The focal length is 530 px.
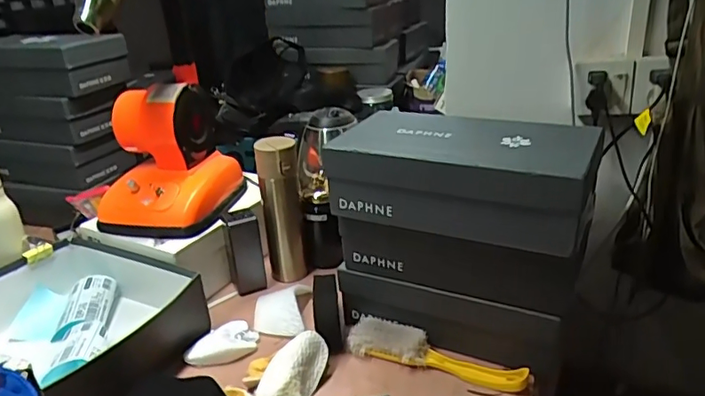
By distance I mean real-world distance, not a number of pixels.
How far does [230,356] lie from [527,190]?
44.8 centimetres

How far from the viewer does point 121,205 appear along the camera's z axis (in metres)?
0.836

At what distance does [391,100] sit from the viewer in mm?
1262

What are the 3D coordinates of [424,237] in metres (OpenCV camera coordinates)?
(0.086, 0.047, 0.634)

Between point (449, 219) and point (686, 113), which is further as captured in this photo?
point (686, 113)

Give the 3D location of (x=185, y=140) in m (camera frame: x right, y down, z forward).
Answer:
(-0.267, -0.091, 0.850)

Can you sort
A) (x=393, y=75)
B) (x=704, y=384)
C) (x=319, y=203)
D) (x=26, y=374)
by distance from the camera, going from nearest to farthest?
(x=26, y=374), (x=319, y=203), (x=704, y=384), (x=393, y=75)

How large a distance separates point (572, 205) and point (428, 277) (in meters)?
0.215

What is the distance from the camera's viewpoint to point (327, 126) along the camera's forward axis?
0.977 m

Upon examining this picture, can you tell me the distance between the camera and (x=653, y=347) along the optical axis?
929mm

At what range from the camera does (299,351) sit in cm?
66.1

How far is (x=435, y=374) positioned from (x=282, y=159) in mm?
370

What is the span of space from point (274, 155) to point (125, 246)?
0.894 ft

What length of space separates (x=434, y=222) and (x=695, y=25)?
19.66 inches

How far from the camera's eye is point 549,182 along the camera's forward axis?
1.739 ft

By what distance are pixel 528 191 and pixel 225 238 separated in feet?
1.608

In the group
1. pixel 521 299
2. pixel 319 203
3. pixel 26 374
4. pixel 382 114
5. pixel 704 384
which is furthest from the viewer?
pixel 704 384

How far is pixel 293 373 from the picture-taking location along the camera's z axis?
0.645 metres

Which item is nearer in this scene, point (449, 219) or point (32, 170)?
point (449, 219)

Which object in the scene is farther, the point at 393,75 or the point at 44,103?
the point at 393,75

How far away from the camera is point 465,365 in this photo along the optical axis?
68.0 cm

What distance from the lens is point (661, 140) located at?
797 millimetres

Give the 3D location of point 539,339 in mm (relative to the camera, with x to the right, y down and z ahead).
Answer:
(223, 169, 637)
